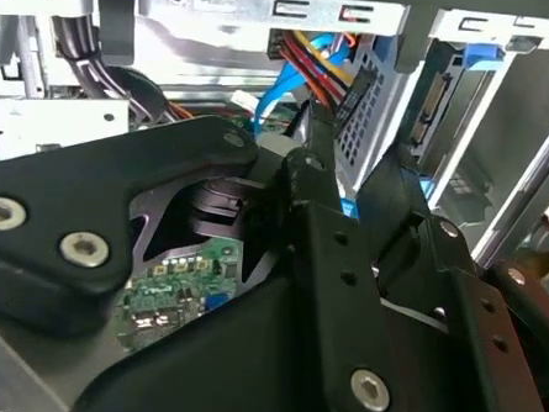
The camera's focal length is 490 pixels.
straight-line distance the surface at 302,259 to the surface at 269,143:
4.6 centimetres
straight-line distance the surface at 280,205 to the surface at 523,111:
21.3 centimetres
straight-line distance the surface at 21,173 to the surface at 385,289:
8.3 centimetres
